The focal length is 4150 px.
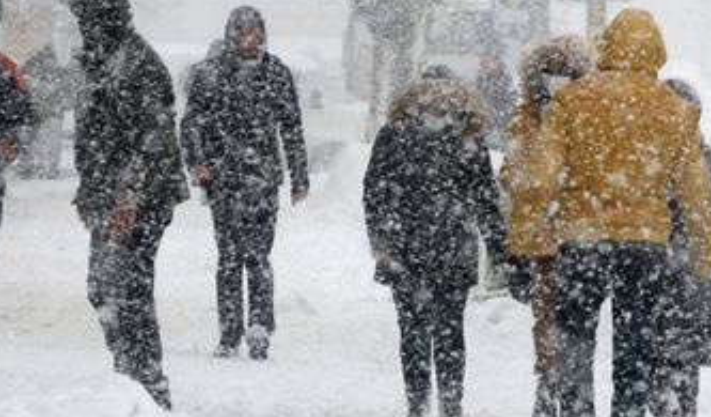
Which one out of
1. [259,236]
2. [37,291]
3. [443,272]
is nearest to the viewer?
[443,272]

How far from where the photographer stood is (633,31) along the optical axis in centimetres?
1530

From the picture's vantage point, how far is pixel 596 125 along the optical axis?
15321 mm

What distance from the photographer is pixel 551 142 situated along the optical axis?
1546 cm

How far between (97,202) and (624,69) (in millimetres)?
4334

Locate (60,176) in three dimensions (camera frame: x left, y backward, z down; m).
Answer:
(4.35, -61.28, -0.47)

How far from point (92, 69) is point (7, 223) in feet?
79.1

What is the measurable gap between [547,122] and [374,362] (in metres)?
10.0

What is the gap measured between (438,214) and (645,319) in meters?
3.64

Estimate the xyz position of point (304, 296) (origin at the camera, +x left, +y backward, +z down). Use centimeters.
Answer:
(39, -3146, 66)

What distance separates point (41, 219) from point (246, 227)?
810 inches

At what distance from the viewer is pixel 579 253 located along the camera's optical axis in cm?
1534

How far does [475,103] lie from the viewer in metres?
19.0

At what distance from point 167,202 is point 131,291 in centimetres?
54

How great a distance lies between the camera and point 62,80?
59412 mm

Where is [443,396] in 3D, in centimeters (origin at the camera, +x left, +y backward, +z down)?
(-40, -1917, 87)

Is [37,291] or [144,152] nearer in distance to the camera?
[144,152]

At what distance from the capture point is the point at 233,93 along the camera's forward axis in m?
23.8

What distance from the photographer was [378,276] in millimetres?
19435

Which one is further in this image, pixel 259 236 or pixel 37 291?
pixel 37 291

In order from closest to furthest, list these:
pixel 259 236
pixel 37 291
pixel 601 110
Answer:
pixel 601 110 → pixel 259 236 → pixel 37 291

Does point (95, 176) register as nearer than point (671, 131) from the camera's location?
No

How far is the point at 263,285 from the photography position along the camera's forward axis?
24375mm
